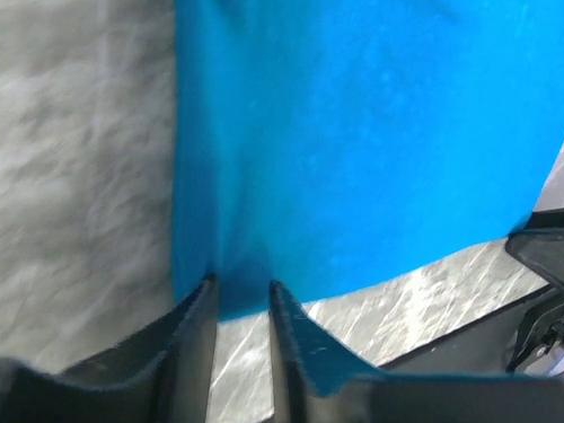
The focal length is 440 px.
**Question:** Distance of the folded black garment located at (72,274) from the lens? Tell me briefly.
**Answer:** I'd need a view that shows the folded black garment, and this one doesn't.

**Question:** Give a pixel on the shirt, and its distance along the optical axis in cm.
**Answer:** (375,121), 15.6 centimetres

